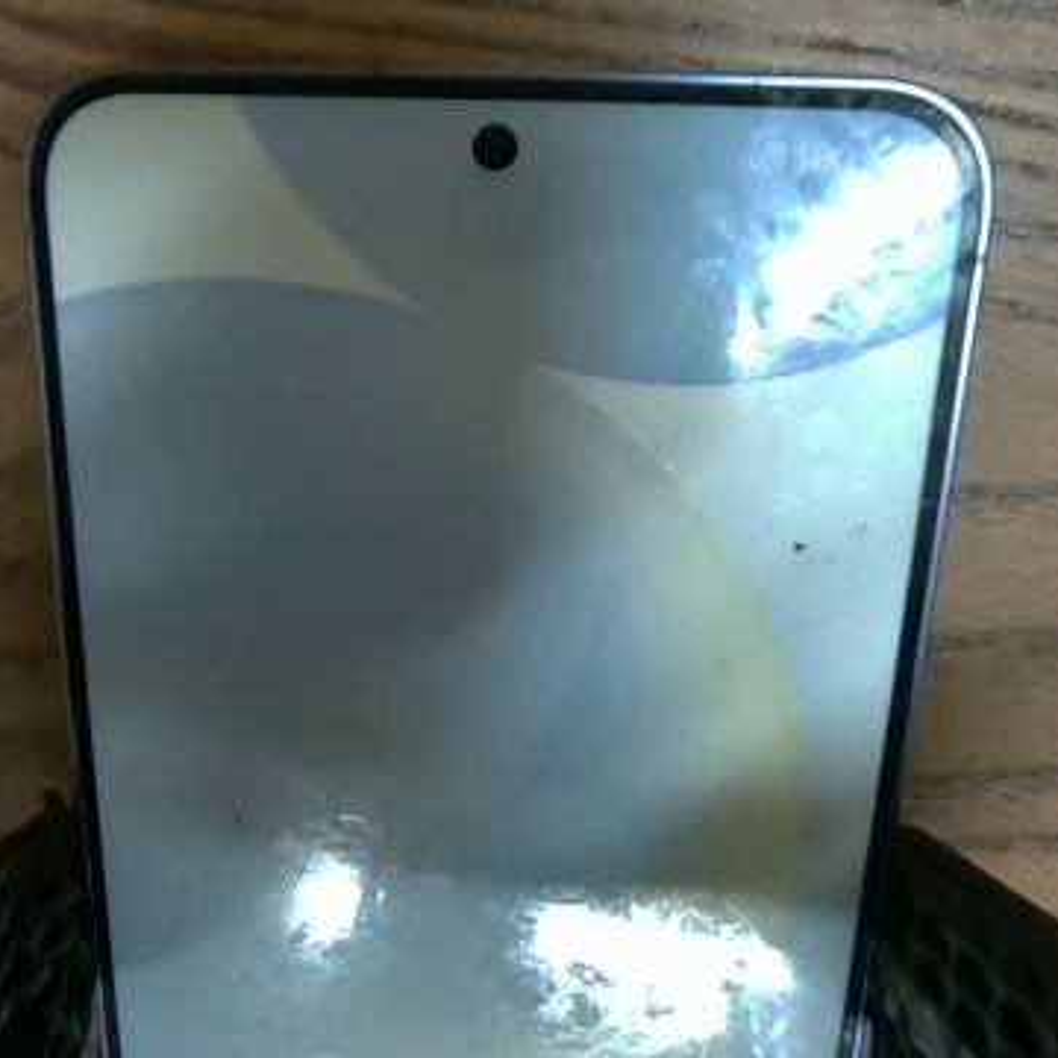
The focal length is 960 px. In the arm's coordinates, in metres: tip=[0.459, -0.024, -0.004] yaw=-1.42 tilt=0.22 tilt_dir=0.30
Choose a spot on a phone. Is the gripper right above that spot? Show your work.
Phone: at (506, 339)
Where the gripper would land: (483, 868)
Error right in the image ≈ 0.002 m
Error up in the image ≈ 0.052 m
Image right, in the arm's axes = (cos(yaw), sin(yaw)) = (cos(-1.42), sin(-1.42)) = (0.150, -0.989)
Image up, in the arm's axes = (-sin(yaw), cos(yaw)) = (0.989, 0.150)
Move = error right · image right + error up · image up = 0.002 · (0.150, -0.989) + 0.052 · (0.989, 0.150) = (0.052, 0.006) m
Goal = tip + move = (0.459, -0.024) + (0.052, 0.006) = (0.511, -0.018) m
Distance to move = √(0.052² + 0.006²) = 0.052 m
Lined up (within 0.02 m)? 0.052 ≥ 0.02, so no
